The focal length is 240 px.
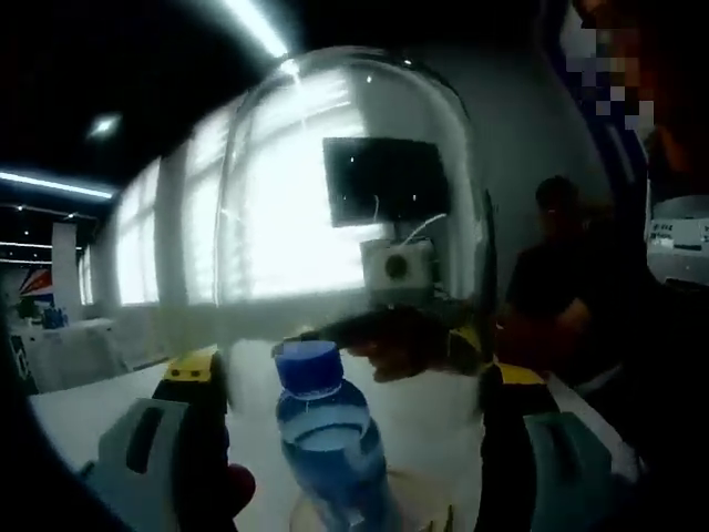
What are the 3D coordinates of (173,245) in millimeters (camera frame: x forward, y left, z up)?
(1587, 1660, 127)

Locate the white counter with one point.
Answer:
[100,405]

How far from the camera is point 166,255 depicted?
1.610 metres

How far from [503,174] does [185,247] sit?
2280 millimetres

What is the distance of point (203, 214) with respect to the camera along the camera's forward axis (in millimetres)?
1508

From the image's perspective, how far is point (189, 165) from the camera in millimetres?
1557

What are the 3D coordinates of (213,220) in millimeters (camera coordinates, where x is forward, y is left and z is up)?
(1486, 1101, 298)

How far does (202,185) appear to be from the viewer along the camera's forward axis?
1.517 metres

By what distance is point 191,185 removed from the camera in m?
1.545

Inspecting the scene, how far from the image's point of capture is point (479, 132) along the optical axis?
39.63 inches

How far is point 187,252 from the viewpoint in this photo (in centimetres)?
154.4

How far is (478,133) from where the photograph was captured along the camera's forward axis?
1.009 meters

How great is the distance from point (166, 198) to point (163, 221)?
21.6 centimetres
